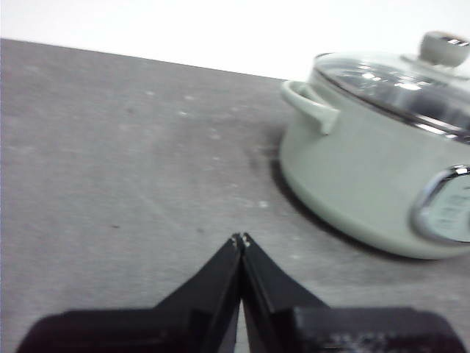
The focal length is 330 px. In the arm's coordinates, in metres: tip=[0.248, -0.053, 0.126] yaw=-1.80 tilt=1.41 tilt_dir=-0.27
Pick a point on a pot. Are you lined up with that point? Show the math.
Pot: at (367, 169)
Spot straight below the gripper: below the picture
Offset right in the picture ≈ 0.117 m
Offset up in the picture ≈ 0.153 m
Picture right, in the arm's axes = (cos(yaw), sin(yaw)) = (cos(-1.80), sin(-1.80)) = (-0.227, -0.974)
Picture up, in the arm's axes = (-sin(yaw), cos(yaw)) = (0.974, -0.227)
Move = offset right × picture right + offset up × picture up = 0.117 × (-0.227, -0.974) + 0.153 × (0.974, -0.227) = (0.122, -0.149) m
Target = tip + move = (0.248, -0.053) + (0.122, -0.149) = (0.370, -0.202) m
Length of the move = √(0.122² + (-0.149)²) = 0.193 m
Lined up (within 0.02 m)? 0.193 ≥ 0.02, so no
